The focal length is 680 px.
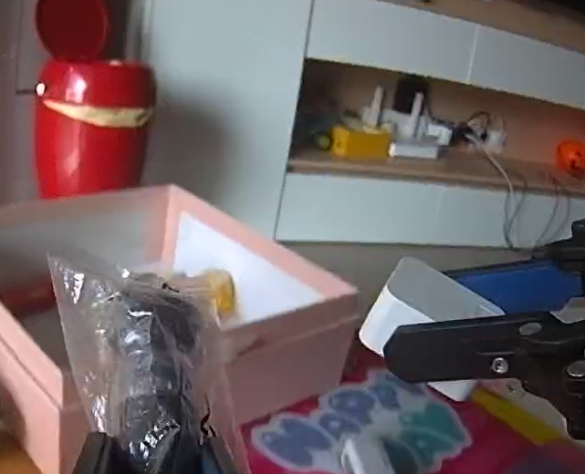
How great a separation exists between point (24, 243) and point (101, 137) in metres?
0.880

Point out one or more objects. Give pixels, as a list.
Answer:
- clear plastic bag (141, 343)

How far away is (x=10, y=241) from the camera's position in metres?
0.436

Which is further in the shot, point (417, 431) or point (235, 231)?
point (235, 231)

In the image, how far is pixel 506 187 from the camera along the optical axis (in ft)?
7.604

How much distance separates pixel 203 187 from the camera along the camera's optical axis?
188.8cm

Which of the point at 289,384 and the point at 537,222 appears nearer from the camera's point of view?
the point at 289,384

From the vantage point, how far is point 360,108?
2.284m

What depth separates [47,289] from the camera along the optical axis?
455mm

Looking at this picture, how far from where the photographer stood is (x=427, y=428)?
0.405 metres

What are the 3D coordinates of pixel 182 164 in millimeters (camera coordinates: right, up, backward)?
(-295, 199, -1842)

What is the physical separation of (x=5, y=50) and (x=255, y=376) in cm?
125.5

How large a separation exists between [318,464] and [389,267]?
173.3 centimetres

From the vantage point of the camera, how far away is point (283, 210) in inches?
79.29

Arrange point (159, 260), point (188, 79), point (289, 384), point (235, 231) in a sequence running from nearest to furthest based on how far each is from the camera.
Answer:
point (289, 384)
point (235, 231)
point (159, 260)
point (188, 79)

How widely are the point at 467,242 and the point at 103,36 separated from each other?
1.434 metres

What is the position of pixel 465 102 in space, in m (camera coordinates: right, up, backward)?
(0.660, 0.501, -2.476)

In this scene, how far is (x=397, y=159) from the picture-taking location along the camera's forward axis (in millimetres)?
2246
